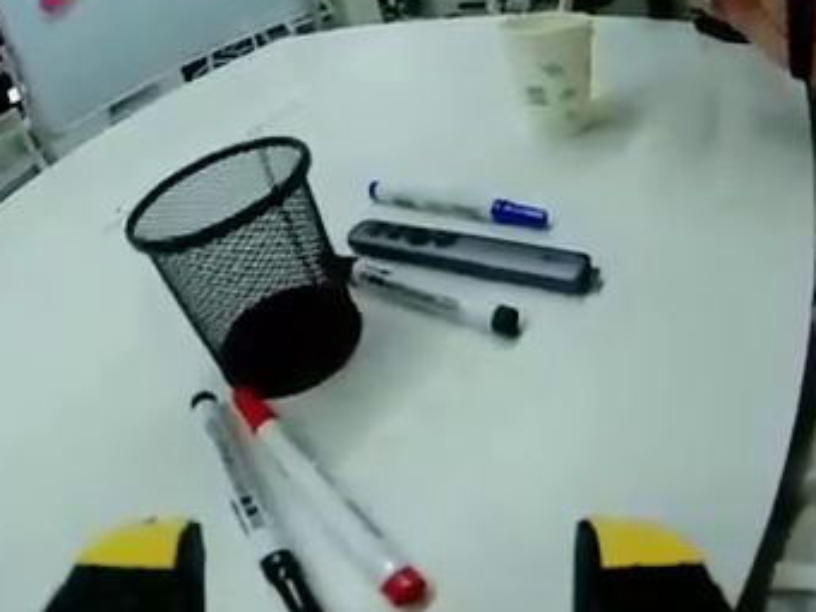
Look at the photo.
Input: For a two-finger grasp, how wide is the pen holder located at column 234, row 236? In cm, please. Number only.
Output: 7.1
